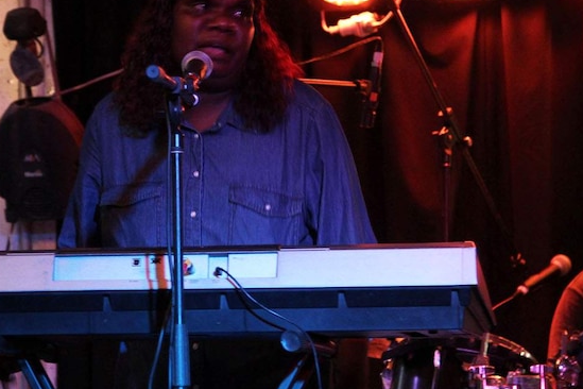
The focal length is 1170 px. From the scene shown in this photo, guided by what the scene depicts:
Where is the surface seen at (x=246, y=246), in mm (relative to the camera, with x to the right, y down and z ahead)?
(-89, 102, 2326)

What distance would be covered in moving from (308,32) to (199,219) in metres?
3.12

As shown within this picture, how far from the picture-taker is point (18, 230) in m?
5.75

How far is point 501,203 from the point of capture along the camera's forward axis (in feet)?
18.8

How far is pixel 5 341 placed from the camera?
2.45m

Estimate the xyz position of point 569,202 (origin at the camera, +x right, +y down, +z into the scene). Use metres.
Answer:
(1.34, 0.04, 5.75)

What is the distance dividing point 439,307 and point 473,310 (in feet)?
0.40

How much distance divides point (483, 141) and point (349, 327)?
11.8 feet

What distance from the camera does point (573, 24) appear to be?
19.0 feet

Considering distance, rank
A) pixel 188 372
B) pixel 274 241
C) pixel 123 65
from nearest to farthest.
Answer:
pixel 188 372
pixel 274 241
pixel 123 65

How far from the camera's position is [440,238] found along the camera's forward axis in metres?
5.62

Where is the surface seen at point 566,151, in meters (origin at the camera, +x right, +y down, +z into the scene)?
(1.34, -0.21, 5.78)

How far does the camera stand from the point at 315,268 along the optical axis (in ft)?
7.57

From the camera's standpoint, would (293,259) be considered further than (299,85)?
No

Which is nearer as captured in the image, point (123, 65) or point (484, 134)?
point (123, 65)

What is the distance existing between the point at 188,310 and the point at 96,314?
189 millimetres

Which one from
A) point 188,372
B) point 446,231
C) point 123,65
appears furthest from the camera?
point 446,231

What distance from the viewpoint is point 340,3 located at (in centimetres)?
564

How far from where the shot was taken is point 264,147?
3.03 m

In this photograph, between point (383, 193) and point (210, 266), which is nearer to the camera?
point (210, 266)

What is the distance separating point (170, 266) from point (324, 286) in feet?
1.00

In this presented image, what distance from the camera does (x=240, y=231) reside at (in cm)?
290

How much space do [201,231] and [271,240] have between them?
0.57ft
